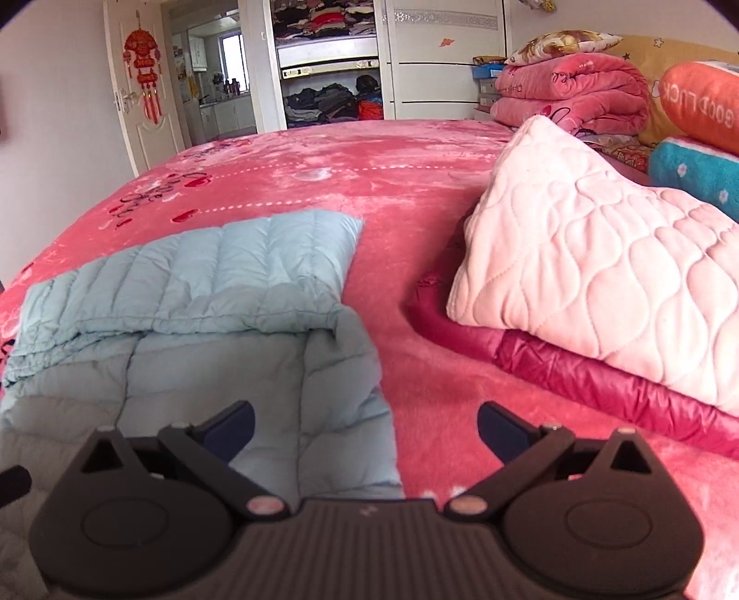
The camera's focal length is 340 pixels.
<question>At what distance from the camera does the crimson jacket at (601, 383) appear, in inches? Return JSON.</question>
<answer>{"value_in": 7.5}</answer>
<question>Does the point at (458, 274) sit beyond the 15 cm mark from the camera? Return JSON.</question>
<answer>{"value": true}</answer>
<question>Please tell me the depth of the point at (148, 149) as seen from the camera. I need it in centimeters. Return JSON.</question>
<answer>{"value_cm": 203.2}</answer>
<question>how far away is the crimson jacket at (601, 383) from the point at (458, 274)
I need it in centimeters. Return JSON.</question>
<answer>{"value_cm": 12.4}</answer>
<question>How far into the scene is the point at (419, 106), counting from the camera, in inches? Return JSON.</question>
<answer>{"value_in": 78.4}</answer>
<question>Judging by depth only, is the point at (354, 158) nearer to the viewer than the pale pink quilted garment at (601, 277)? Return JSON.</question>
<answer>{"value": false}</answer>
